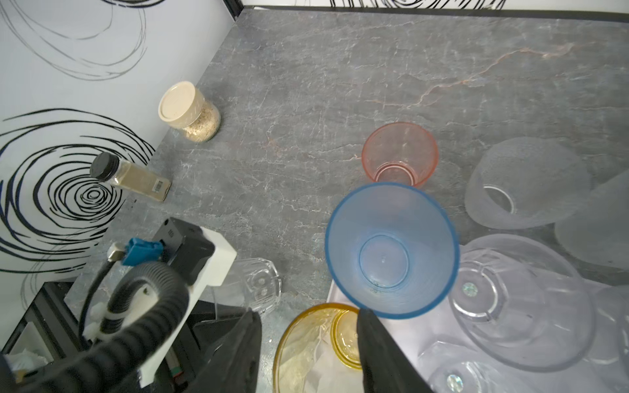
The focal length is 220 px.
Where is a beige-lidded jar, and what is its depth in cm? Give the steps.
Location: (186, 111)
Endpoints: (177, 128), (204, 96)
Apparent size = sqrt((204 - 177)^2 + (128 - 96)^2) = 42 px
Physical size ≈ 7.0 cm
Depth = focal length * physical size / apparent size = 220 * 7.0 / 42 = 36.7 cm
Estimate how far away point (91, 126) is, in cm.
43.4
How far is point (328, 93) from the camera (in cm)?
38.1
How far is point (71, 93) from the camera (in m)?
0.398
